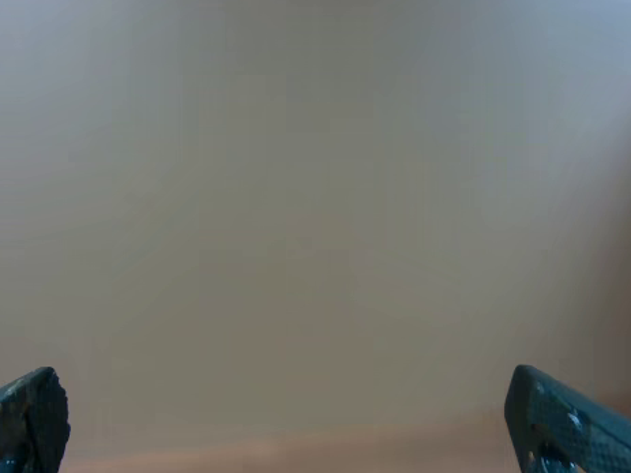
1. What's the range from the camera to the surface at column 385, row 431? Answer in inches.
In camera coordinates, the surface at column 385, row 431 has a depth of 28.0in.
2. Find the distance between the surface at column 198, row 454 and the camera. Answer in inches.
The surface at column 198, row 454 lies at roughly 25.1in from the camera.
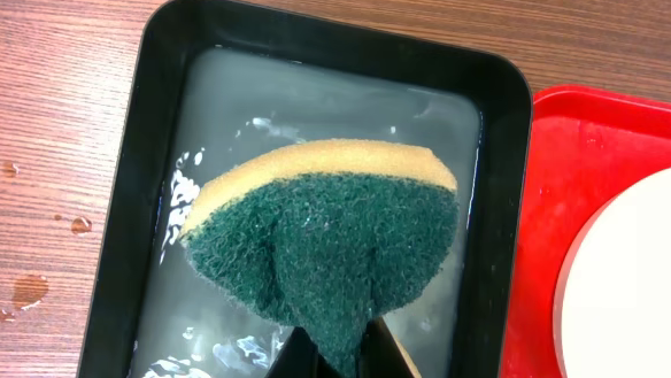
3. What's the range from the camera to the surface at column 485, row 75? Answer in inches.
In camera coordinates, the surface at column 485, row 75 has a depth of 7.6in.
4. Find the distance between the surface at column 25, row 23 and the camera. Answer in inches.
The surface at column 25, row 23 lies at roughly 8.1in from the camera.
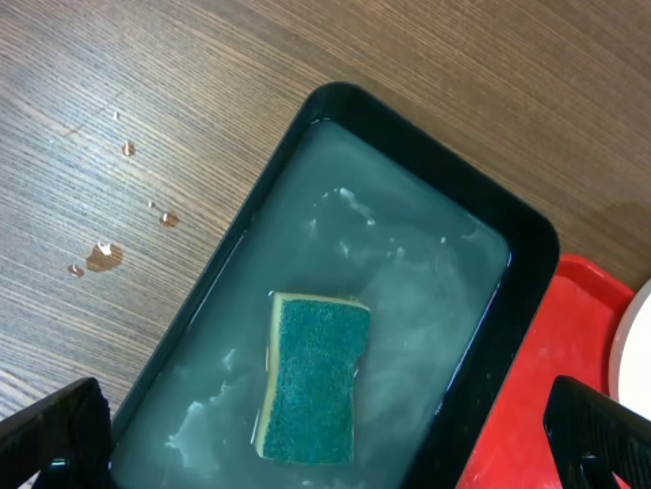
5. What's the range from the camera to the surface at column 240, row 68? Answer in inches.
In camera coordinates, the surface at column 240, row 68 has a depth of 11.0in.
6. Find the distance between the surface at column 335, row 148 and the camera. Answer in inches.
The surface at column 335, row 148 lies at roughly 11.3in from the camera.
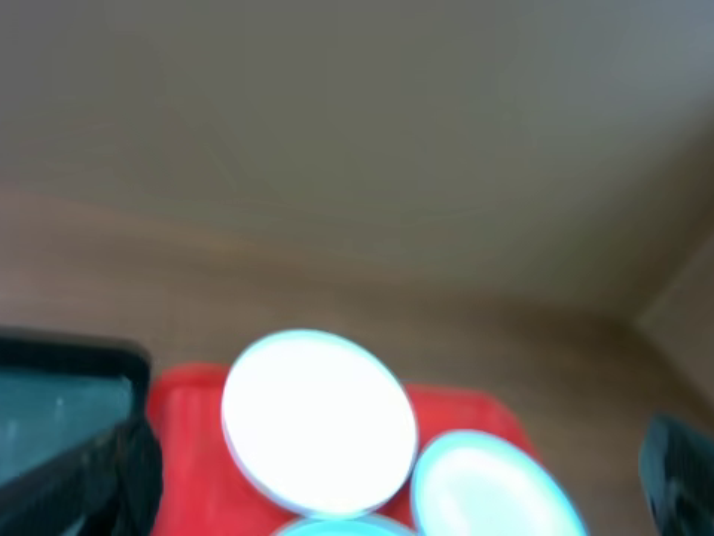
7. What's the range from the camera to the surface at column 274, row 319? Answer in inches.
In camera coordinates, the surface at column 274, row 319 has a depth of 23.4in.
8. Find the distance between the surface at column 214, row 300 and the camera. Answer in inches.
The surface at column 214, row 300 lies at roughly 23.0in from the camera.
